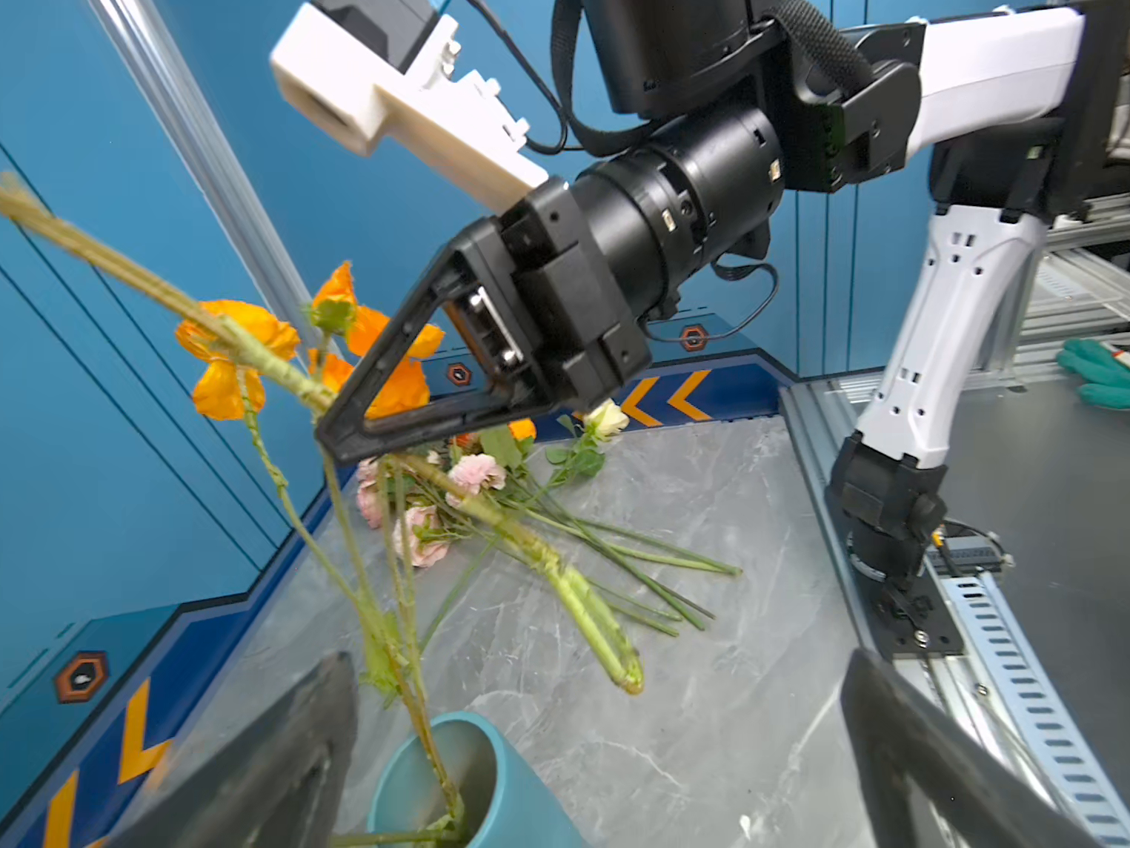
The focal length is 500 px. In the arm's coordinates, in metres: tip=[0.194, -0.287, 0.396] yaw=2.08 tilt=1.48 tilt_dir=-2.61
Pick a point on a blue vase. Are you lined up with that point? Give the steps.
Blue vase: at (503, 790)
Spot straight below the gripper: below the image
Gap right in the image ~ -0.086 m
Gap up in the image ~ 0.057 m
Image right, in the arm's axes = (cos(yaw), sin(yaw)) = (cos(2.08), sin(2.08)) = (-0.487, 0.873)
Image up, in the arm's axes = (-sin(yaw), cos(yaw)) = (-0.873, -0.487)
Move = gap right * image right + gap up * image up = -0.086 * (-0.487, 0.873) + 0.057 * (-0.873, -0.487) = (-0.008, -0.103) m
Goal = tip + move = (0.194, -0.287) + (-0.008, -0.103) = (0.186, -0.390) m
Length of the move = sqrt((-0.008)**2 + (-0.103)**2) = 0.103 m
Lined up (within 0.02 m)? 0.103 >= 0.02, so no
